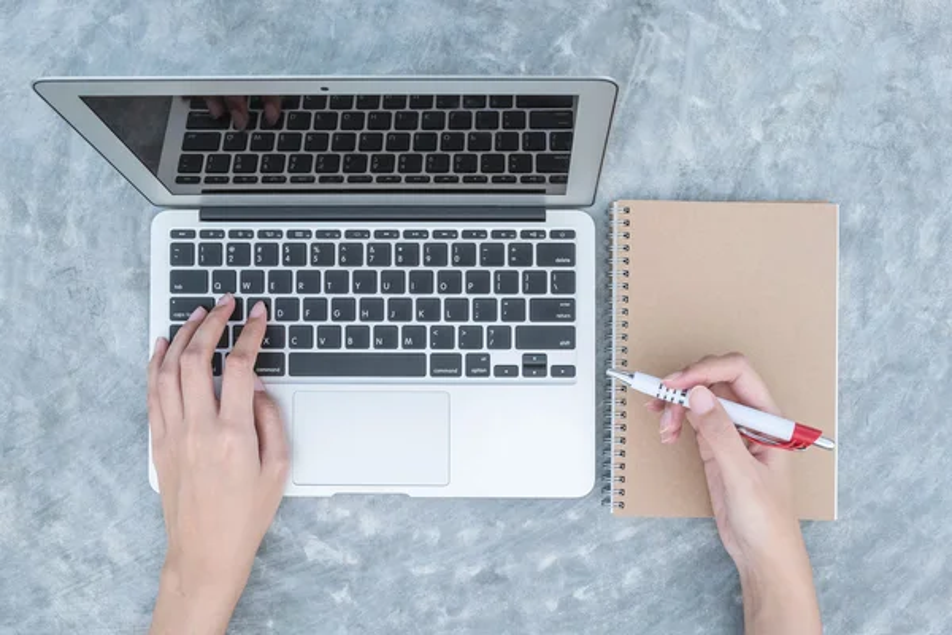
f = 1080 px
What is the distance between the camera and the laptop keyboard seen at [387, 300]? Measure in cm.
67.5 centimetres
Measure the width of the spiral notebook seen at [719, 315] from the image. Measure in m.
0.142 metres
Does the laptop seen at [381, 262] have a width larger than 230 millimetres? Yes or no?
Yes
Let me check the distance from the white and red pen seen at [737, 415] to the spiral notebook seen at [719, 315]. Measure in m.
0.074 metres
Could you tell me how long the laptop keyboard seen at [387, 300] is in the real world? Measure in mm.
254 millimetres
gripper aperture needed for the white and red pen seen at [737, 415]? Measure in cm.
1.2 centimetres
